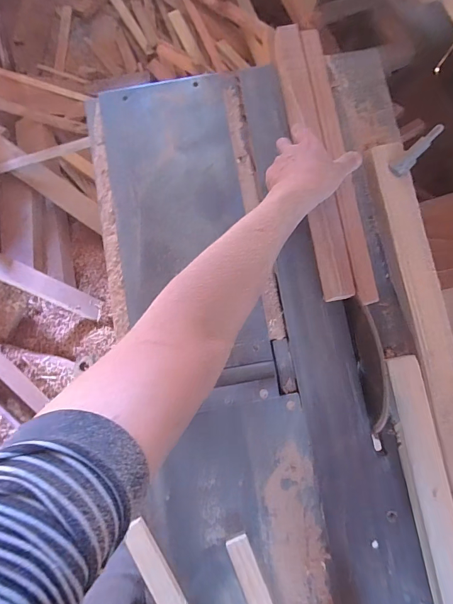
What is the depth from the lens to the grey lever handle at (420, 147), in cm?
51.7
